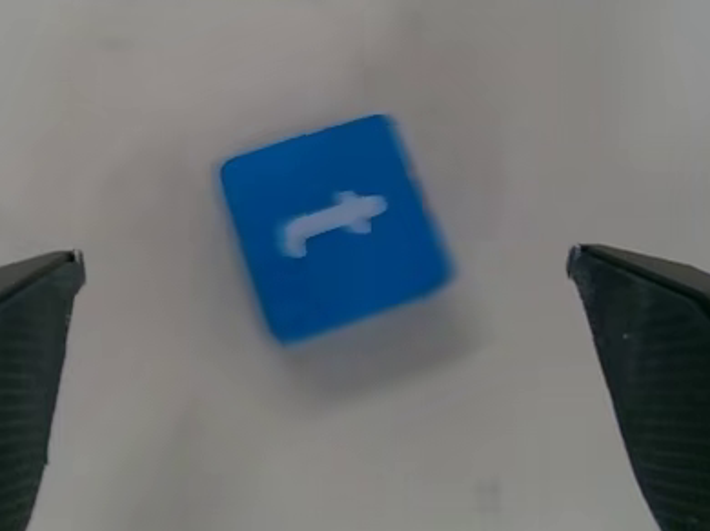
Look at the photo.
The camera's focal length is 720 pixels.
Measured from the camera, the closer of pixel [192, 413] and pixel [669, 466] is pixel [669, 466].
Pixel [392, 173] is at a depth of 5.0in.
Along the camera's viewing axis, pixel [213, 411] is 4.8in out.
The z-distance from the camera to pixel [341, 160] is 5.0in.
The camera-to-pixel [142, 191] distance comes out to 5.2in.
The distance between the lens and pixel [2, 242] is 5.0in.
